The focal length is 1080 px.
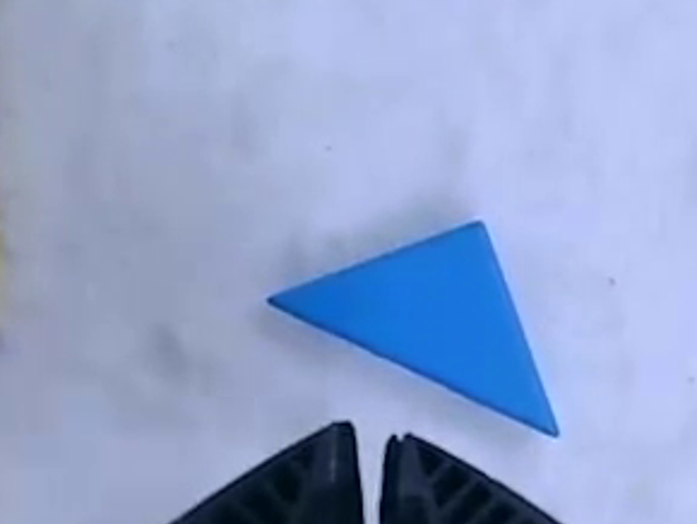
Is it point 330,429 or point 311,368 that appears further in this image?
point 311,368

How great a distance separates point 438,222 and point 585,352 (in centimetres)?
3.0

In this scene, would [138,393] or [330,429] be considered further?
[138,393]

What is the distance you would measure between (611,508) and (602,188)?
0.163 feet

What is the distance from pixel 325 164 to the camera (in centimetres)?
16.9

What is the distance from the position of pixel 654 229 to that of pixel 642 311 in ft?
0.042

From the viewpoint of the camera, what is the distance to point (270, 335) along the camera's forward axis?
169mm

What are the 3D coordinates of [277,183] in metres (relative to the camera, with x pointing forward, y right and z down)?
(0.170, -0.011, -0.012)

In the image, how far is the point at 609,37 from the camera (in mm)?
166

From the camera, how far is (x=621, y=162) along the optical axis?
0.542 feet

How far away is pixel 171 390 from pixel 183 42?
5.4 cm

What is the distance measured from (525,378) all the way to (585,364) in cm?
1.2

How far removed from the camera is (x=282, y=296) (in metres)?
0.163

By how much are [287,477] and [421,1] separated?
0.264 ft

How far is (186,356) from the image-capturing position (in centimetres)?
17.0

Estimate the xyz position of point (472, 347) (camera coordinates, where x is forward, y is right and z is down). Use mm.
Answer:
(159, 18, 13)

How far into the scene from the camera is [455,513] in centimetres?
11.7

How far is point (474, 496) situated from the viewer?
0.119m

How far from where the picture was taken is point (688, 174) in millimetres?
164

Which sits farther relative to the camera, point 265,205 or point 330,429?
point 265,205

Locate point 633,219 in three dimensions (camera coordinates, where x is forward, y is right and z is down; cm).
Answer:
(16.5, 4.4, -0.7)
